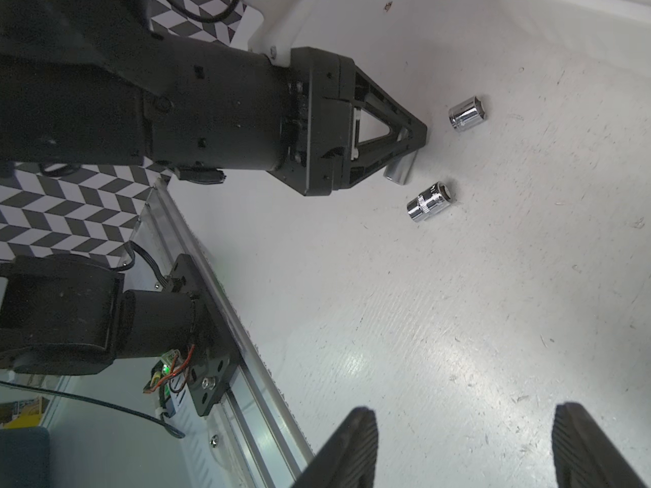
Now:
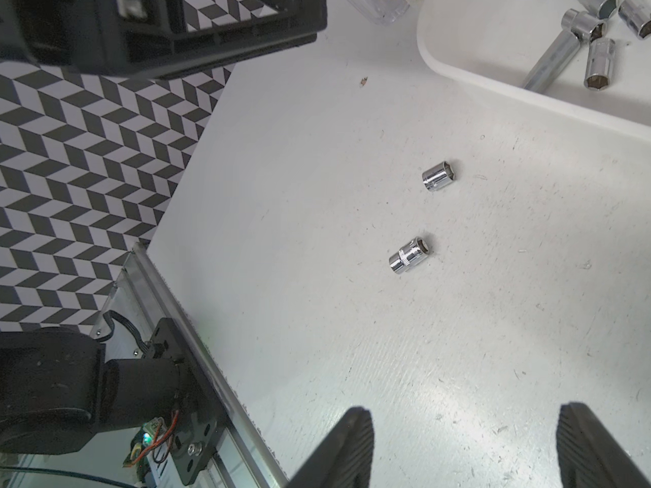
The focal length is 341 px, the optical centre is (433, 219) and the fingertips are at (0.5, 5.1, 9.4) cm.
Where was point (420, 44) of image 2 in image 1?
out of view
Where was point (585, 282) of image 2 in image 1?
[634, 244]
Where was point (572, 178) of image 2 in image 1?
[629, 119]
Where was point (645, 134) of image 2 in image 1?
out of view
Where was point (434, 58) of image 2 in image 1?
out of view
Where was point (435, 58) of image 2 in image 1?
out of view
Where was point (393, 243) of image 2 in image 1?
[412, 188]
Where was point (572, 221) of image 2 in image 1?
[624, 171]
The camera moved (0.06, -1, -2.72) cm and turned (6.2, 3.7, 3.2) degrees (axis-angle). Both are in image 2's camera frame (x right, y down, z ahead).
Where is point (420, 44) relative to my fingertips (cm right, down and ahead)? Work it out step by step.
In image 1: out of view, so can't triangulate
Depth ≈ 22.2 cm
Right of the camera ≈ -0.9 cm
Down from the camera ≈ -10.7 cm
From the fingertips = (right, down, depth) - fingertips = (-0.9, -10.7, 22.2) - (0.5, 5.1, 9.4) = (-1.4, -15.8, 12.8) cm
Between the fingers? no
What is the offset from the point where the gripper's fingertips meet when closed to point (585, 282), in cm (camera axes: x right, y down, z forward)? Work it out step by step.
In image 1: (634, 244)
Lens distortion: small
Corrected for the turn = (634, 244) rotated by (-6.2, -3.7, -3.2) degrees = (610, 270)
Disparity in x = 610 - 585 = 25 px
Pixels from centre = 610 - 433 = 177 px
Depth = (focal length · move right - pixels from centre · move ahead) / disparity = (341 · 0.06 - 177 · (-2.72)) / 25 = (20.46 - (-481.44)) / 25 = 501.9 / 25 = 20.1 cm
Right of the camera ≈ 8.9 cm
Down from the camera ≈ 3.5 cm
From the fingertips = (right, down, depth) - fingertips = (8.9, 3.5, 20.1) - (0.5, 5.1, 9.4) = (8.4, -1.6, 10.7) cm
Between the fingers? no
